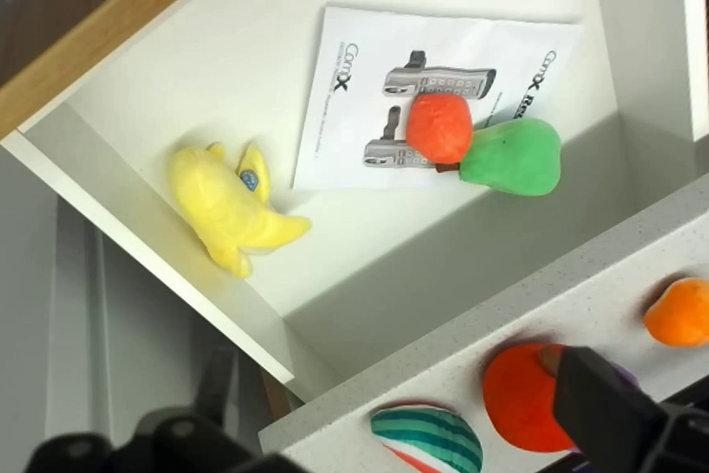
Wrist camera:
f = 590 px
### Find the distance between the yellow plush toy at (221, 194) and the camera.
45.7 centimeters

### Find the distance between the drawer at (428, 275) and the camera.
60.4 centimeters

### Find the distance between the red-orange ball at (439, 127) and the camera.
47.4 centimeters

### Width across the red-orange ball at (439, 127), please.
5.3 centimeters

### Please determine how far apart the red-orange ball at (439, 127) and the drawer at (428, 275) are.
17.6 centimeters

